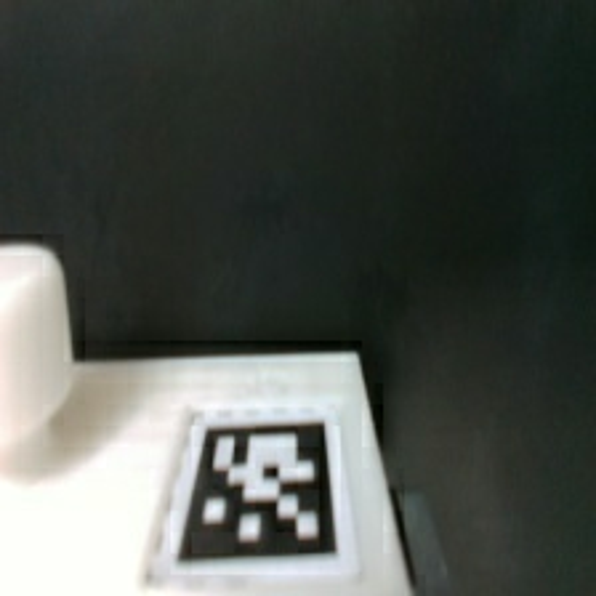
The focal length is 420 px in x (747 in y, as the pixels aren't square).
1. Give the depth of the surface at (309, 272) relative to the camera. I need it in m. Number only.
0.088
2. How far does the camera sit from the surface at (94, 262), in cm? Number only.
8.7
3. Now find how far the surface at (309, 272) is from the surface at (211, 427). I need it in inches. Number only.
1.1
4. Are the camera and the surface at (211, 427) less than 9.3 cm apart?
Yes.
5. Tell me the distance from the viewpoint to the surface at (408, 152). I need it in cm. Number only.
8.5
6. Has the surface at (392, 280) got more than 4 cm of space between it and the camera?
Yes.
